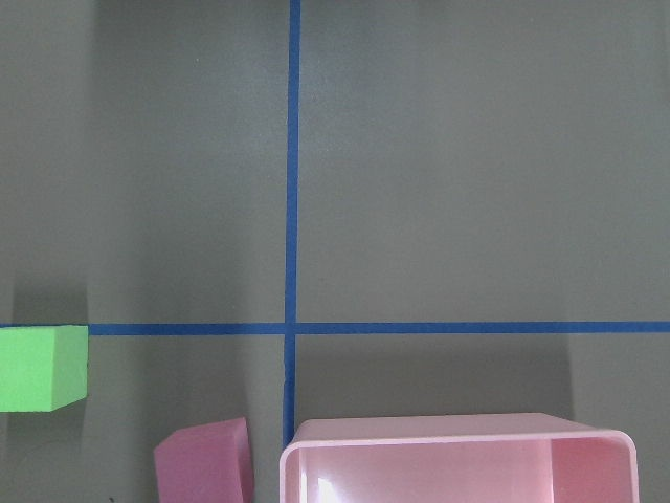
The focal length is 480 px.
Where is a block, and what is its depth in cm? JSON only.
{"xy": [43, 358], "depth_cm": 35.9}
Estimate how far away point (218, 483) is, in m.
0.36
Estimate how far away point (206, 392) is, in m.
0.42
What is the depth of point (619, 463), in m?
0.35
